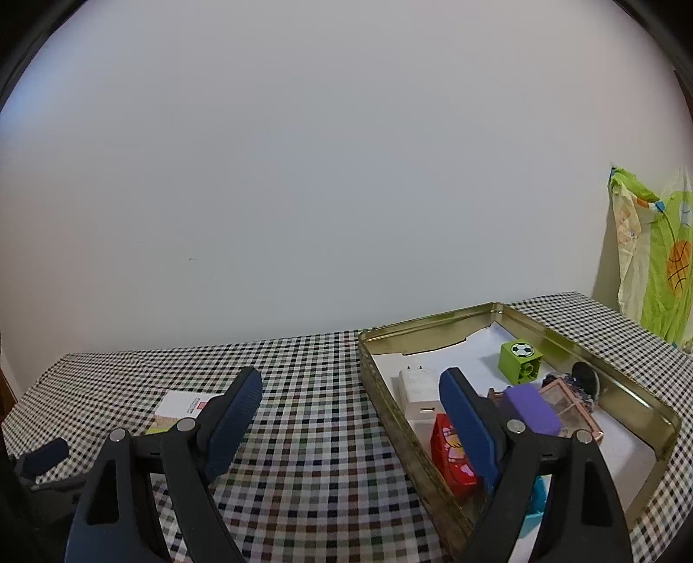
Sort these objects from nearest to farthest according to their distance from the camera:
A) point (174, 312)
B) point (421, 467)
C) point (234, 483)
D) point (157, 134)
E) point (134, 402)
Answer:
point (421, 467)
point (234, 483)
point (134, 402)
point (157, 134)
point (174, 312)

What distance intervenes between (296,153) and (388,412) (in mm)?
319

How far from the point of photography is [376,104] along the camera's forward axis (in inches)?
11.62

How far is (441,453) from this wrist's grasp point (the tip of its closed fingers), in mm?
86

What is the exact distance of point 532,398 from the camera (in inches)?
4.22

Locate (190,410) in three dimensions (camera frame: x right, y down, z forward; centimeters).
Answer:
(-15.2, 10.9, 20.6)

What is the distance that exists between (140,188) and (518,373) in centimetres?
55.6

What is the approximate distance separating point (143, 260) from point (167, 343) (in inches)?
5.75

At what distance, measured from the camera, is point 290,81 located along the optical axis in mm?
271

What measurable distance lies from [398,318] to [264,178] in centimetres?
28.0

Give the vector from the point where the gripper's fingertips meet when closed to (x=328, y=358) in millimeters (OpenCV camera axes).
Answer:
(-28, 42, 201)

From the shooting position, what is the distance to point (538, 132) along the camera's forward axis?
31.6 cm

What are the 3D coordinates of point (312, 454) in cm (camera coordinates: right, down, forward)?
(-3.1, 13.1, 19.2)

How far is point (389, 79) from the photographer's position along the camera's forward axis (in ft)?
0.919

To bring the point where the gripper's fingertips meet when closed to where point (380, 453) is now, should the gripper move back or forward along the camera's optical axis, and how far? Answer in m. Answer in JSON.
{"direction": "forward", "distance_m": 0.060}

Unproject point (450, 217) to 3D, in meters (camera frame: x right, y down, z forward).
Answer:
(0.147, -0.115, 0.362)

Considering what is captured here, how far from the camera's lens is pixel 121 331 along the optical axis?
360 millimetres

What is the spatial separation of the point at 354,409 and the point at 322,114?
0.357 meters

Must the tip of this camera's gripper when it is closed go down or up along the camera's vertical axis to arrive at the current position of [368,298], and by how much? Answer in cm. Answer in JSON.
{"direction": "up", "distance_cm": 3.3}

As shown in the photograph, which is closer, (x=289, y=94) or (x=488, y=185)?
(x=289, y=94)

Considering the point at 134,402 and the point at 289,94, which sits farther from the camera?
the point at 289,94

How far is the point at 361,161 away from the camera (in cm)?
32.6

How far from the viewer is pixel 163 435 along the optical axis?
2.37 inches

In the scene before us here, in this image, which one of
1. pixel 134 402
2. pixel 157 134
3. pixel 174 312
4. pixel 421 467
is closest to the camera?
pixel 421 467

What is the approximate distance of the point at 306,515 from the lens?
0.137 m

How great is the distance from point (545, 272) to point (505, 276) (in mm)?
105

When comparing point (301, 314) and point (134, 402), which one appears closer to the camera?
point (134, 402)
